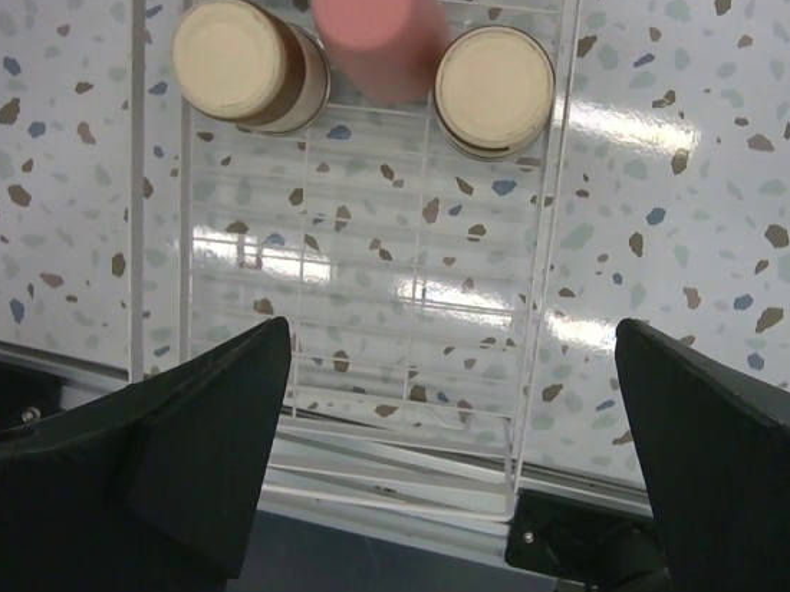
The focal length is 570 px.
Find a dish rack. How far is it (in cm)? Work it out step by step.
Pixel: (398, 249)
Edge pixels: (188, 174), (551, 220)
Size in the image = sqrt((551 - 188)^2 + (220 - 174)^2) = 366 px
Physical size ≈ 29.4 cm
Depth = focal length * physical size / size in the image = 570 * 29.4 / 366 = 45.8 cm
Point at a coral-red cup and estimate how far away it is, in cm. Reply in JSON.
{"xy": [379, 19], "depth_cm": 28.2}
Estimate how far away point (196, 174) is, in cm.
45.3
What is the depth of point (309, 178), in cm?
45.0
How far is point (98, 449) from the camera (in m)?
0.072
